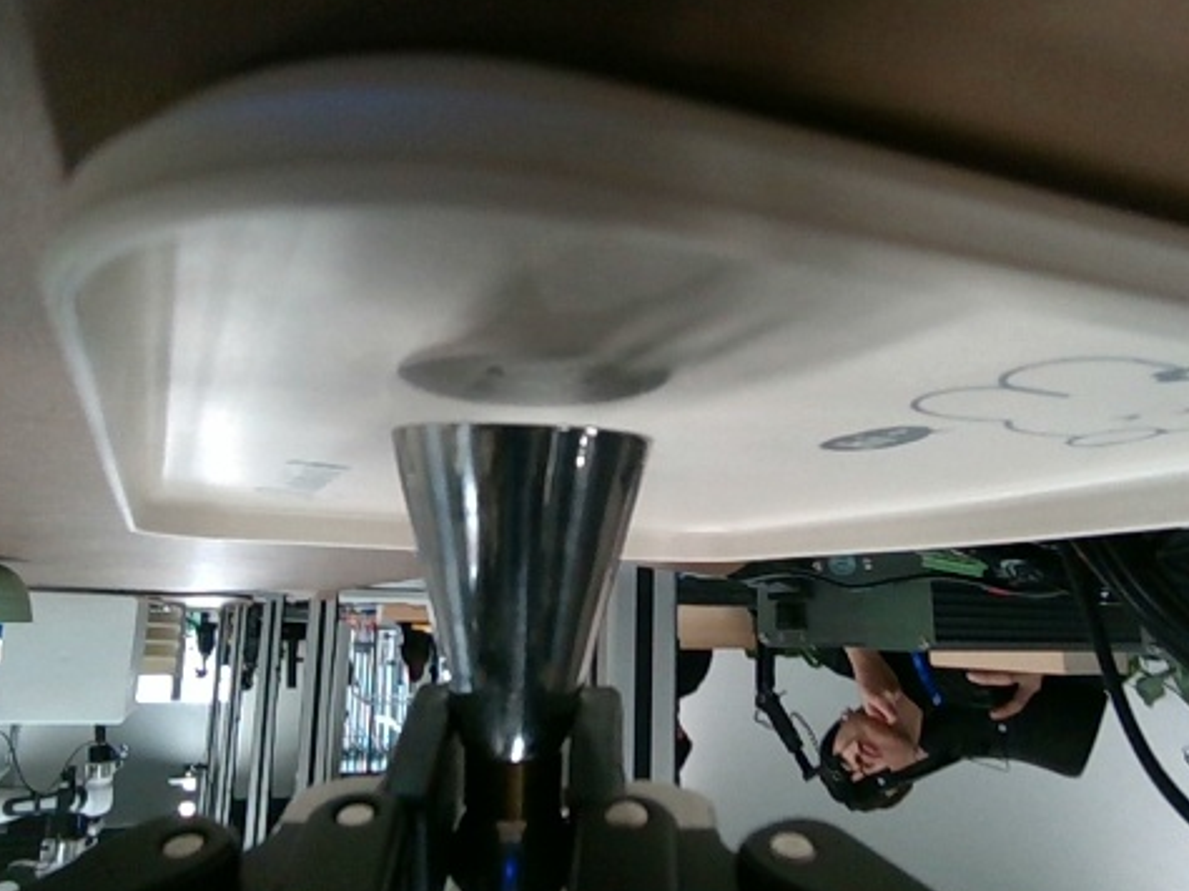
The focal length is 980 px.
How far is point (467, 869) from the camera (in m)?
0.137
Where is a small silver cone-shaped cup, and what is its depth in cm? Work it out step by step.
Pixel: (520, 508)
Edges: (520, 427), (520, 761)
Size in pixels = 761 - 427 = 334 px
Actual size ≈ 4.7 cm
Depth = focal length · actual size / size in pixels = 980 · 4.7 / 334 = 13.8 cm
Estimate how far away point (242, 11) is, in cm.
6.4
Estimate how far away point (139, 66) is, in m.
0.071
